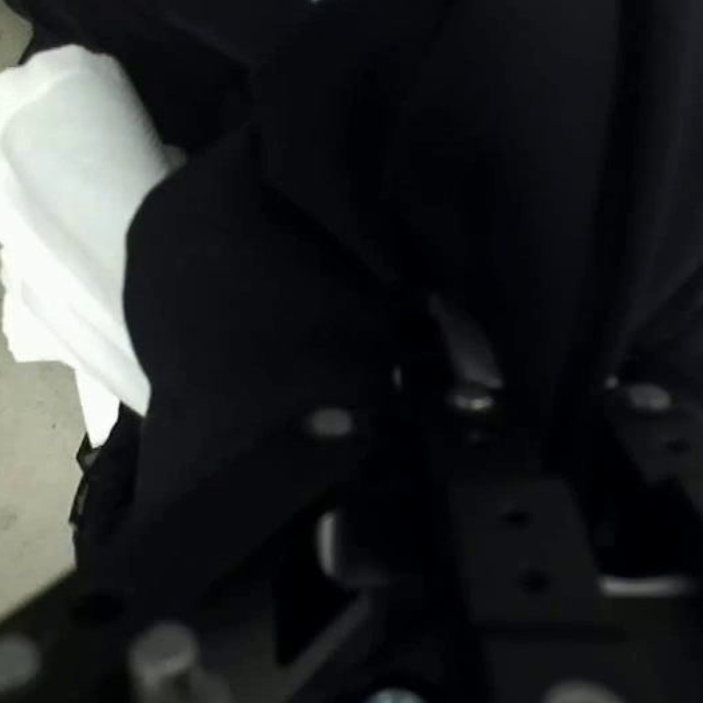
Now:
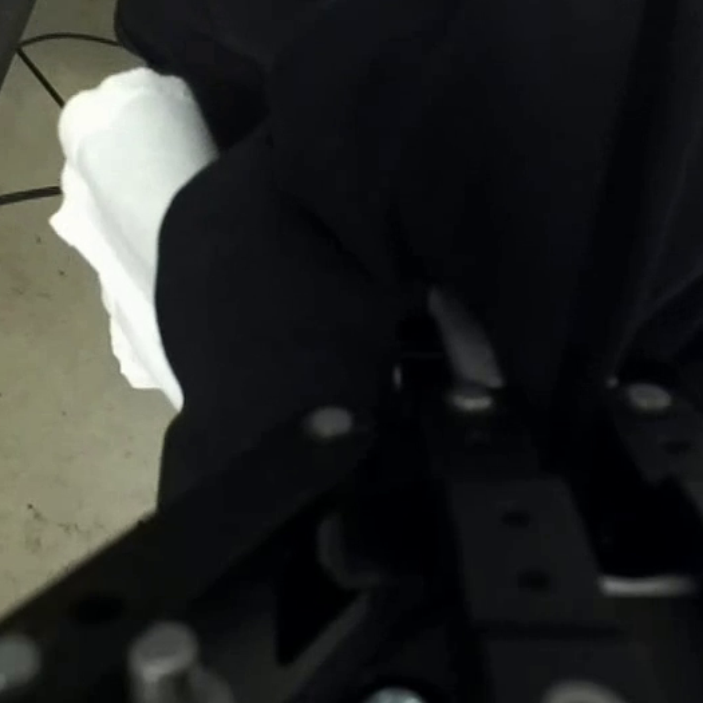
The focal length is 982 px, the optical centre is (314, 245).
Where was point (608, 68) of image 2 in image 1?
moved
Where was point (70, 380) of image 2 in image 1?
out of view
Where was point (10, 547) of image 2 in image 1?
out of view
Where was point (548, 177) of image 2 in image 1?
moved
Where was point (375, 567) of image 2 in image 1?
on the gripper
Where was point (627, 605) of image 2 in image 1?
on the gripper
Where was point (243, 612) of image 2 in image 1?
on the gripper
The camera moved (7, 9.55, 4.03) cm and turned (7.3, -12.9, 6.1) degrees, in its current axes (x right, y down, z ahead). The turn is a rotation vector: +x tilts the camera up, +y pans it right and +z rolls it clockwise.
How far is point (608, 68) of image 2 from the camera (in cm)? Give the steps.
Same point in image 1: it moved, so can't triangulate
Depth ≈ 15.3 cm
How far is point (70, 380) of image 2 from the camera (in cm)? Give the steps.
Same point in image 1: out of view, so can't triangulate
Depth ≈ 148.9 cm
